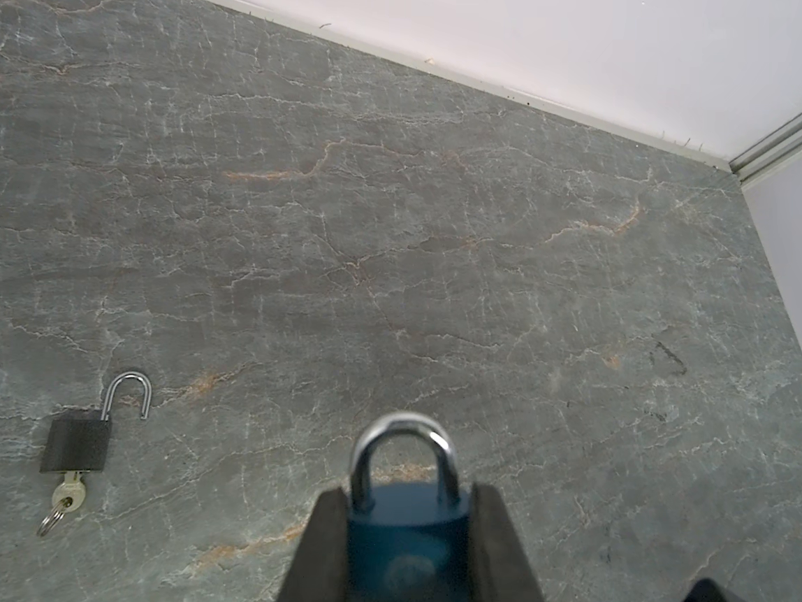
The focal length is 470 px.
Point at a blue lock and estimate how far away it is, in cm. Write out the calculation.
Position in the image: (405, 518)
Opposite edges: (348, 522), (467, 522)
Size in the image = 467 − 348 = 119 px
Actual size ≈ 2.1 cm
Distance from the camera = focal length × actual size ÷ size in the image = 470 × 2.1 ÷ 119 = 8.3 cm
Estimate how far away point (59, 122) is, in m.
0.378
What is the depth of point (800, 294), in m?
0.618
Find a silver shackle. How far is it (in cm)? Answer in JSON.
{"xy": [391, 425], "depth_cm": 8.9}
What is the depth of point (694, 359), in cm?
51.4
